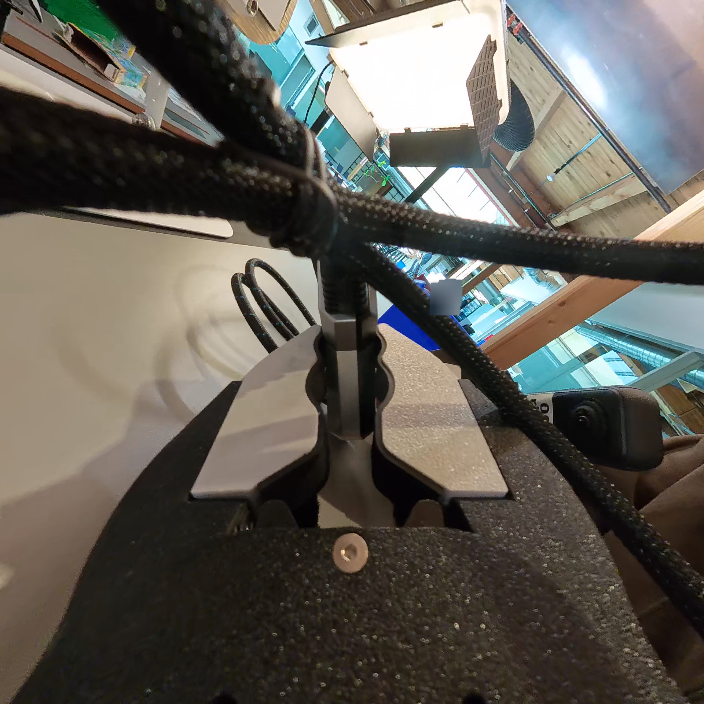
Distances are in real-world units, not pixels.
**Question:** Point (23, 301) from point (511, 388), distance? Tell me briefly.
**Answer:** approx 197 millimetres

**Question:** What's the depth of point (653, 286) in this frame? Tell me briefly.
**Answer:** 3567 millimetres or so.

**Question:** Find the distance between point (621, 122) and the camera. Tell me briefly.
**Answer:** Looks like 1554 millimetres.

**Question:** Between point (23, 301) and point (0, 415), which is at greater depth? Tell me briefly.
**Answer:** Point (23, 301).

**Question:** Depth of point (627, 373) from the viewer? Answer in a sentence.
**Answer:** It's roughly 3990 millimetres from the lens.

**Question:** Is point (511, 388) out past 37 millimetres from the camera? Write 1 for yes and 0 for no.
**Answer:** 1

